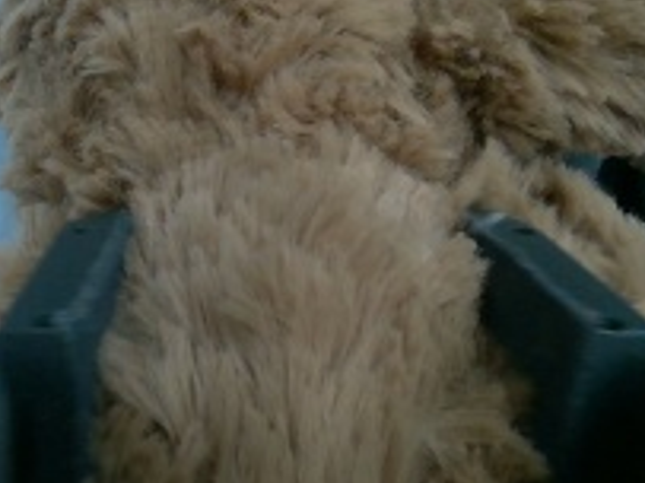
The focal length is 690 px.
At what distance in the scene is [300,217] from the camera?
0.09 m

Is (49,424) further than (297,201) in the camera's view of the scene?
No

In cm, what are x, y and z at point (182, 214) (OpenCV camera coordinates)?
(-1.9, -0.4, 9.1)

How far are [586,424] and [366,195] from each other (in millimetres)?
37

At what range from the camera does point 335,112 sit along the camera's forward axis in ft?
0.33

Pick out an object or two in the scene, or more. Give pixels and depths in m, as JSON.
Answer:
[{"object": "fluffy brown plush toy", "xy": [306, 74], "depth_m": 0.100}]

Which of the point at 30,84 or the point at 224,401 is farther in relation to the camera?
the point at 30,84

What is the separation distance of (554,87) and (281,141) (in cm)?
4.4

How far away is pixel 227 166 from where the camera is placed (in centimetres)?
9.5

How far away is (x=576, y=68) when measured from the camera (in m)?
0.11

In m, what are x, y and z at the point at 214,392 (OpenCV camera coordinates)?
(-0.013, 0.017, 0.080)

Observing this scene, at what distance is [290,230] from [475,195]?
0.03 metres

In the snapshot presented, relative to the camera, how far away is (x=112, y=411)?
0.08 metres

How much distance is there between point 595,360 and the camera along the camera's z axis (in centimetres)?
7.4

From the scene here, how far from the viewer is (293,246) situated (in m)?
0.09

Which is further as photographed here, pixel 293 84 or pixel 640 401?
pixel 293 84

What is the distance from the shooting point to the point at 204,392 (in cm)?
8.0
